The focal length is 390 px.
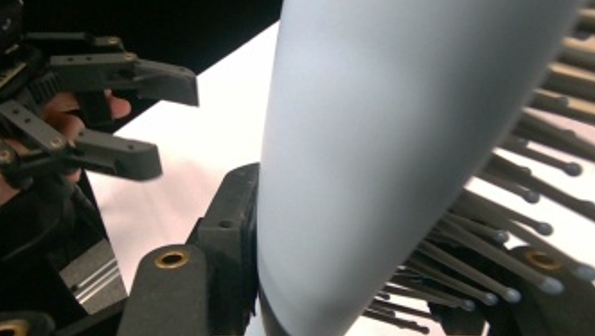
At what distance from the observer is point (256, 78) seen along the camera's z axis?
43.4 centimetres

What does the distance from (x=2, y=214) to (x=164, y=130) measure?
0.168 metres

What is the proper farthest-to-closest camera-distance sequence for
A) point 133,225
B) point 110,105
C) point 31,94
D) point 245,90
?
point 245,90 → point 133,225 → point 110,105 → point 31,94

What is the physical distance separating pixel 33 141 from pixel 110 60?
0.239 ft

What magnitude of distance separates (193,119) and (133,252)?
0.162 m

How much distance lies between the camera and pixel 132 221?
0.344 meters

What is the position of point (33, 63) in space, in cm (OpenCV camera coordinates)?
(-15.6, -6.1, 23.4)

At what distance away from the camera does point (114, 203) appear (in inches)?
14.61

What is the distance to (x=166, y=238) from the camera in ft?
1.033

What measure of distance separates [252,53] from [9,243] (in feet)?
1.040

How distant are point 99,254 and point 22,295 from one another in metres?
1.120

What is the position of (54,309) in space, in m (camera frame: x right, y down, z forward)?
(-0.235, 0.138, 0.374)

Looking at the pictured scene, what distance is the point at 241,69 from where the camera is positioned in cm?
46.0

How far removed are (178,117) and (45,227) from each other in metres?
0.168

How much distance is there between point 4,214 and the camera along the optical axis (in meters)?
0.363

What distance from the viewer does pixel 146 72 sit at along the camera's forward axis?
0.820 ft

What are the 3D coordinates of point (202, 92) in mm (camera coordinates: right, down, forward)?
(-110, -87, 457)

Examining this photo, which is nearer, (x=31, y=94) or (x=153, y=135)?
(x=31, y=94)

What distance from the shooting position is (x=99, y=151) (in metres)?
0.201

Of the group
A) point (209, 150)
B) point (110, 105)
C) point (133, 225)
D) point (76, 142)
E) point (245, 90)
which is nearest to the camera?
point (76, 142)

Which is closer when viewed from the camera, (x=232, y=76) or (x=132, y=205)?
(x=132, y=205)

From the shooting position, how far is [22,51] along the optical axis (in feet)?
0.782

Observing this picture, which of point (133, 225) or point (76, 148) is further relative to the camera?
point (133, 225)
